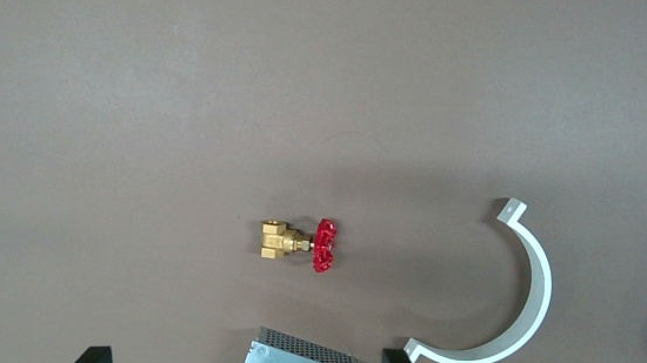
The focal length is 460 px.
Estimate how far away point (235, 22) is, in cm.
44.1
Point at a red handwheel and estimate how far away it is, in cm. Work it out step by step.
Position in the image: (325, 232)
Opposite edges: (321, 272), (327, 218)
Apparent span = √((327 - 321)² + (272 - 218)²) = 54 px
True span ≈ 5.2 cm
Distance = focal length × true span / apparent span = 460 × 5.2 / 54 = 44.3 cm
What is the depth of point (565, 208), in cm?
45.4
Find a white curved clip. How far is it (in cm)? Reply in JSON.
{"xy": [515, 336], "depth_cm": 45.7}
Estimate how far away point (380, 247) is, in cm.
46.8
